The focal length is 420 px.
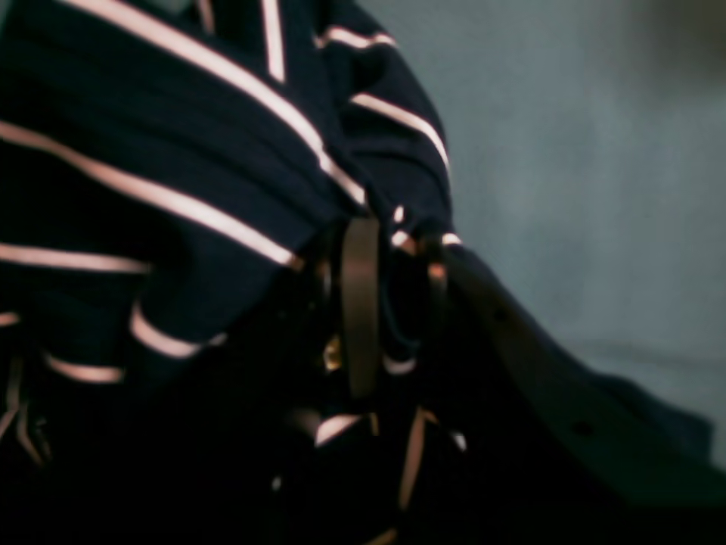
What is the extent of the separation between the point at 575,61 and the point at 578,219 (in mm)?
75

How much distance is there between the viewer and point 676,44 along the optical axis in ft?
0.602

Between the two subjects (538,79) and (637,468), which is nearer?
(637,468)

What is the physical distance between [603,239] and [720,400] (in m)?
0.092

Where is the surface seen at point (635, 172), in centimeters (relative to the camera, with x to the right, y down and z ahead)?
(12.7, -4.6, 18.4)

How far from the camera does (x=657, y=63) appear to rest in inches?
7.26

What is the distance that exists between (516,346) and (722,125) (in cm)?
19.8

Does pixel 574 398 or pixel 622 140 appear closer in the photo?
pixel 574 398

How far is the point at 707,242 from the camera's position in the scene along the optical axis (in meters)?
0.181

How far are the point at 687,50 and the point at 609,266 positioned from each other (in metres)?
0.108

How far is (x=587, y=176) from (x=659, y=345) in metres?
0.085

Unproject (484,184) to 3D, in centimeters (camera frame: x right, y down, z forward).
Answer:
(5.7, -4.1, 19.2)

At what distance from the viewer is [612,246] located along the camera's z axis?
0.185m

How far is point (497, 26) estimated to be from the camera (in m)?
0.193

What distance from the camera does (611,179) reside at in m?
0.186

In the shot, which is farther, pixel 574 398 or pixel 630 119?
pixel 630 119

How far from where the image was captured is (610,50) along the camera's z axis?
0.187 meters

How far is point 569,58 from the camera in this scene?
18.9cm

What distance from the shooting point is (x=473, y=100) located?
7.61 inches

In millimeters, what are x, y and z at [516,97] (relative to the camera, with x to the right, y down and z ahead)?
(73, -83, 191)
